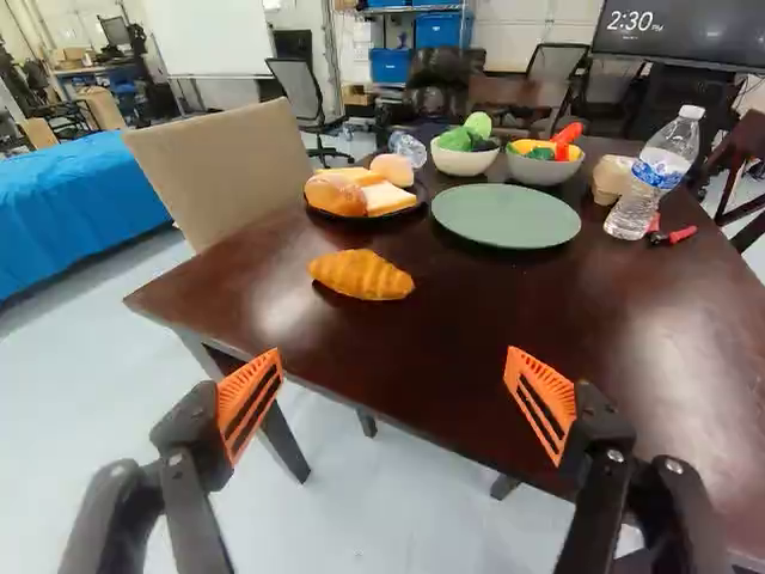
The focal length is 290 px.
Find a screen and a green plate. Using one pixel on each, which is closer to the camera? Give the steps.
Screen: at (687, 29), depth ~ 201.0 cm
Green plate: at (508, 215), depth ~ 53.0 cm
Compare the depths: 53.0 < 201.0
Answer: green plate
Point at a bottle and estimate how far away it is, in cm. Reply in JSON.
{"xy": [658, 173], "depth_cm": 38.2}
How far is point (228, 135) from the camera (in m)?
0.717
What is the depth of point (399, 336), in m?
0.317
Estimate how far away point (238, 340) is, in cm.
30.7
